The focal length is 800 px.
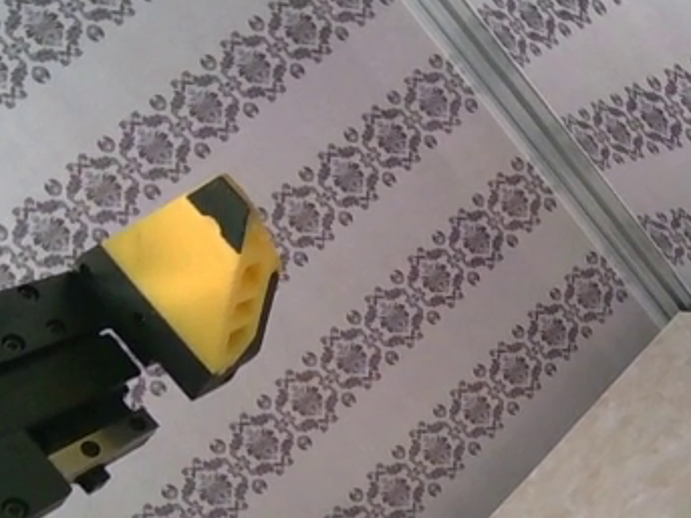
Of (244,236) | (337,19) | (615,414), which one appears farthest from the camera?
(337,19)

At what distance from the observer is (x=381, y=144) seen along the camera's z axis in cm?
81.0

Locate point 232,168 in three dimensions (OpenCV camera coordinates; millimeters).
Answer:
(-104, -84, 779)

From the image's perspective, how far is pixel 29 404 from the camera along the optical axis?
0.242 metres

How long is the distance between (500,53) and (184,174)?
335 mm

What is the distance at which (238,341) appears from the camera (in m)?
0.263

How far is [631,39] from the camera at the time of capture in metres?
0.639

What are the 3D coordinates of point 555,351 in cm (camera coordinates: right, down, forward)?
(22.8, 10.1, 83.9)

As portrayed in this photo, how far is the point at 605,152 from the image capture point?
785 millimetres

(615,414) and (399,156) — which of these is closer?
(615,414)

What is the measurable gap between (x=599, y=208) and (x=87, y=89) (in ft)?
1.692

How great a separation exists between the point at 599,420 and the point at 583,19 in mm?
375

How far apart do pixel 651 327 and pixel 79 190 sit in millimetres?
609

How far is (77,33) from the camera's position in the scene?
29.78 inches

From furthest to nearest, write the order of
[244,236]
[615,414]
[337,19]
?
[337,19] → [615,414] → [244,236]

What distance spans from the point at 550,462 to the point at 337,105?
1.349 ft

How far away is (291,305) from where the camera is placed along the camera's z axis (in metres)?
0.785

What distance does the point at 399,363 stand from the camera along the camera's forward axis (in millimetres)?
804

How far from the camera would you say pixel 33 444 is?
0.231 meters

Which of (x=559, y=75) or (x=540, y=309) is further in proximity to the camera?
(x=540, y=309)

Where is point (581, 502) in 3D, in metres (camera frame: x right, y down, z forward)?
(0.205, 0.213, 0.659)

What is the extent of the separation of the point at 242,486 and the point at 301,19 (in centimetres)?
45.5

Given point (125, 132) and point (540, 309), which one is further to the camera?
point (540, 309)
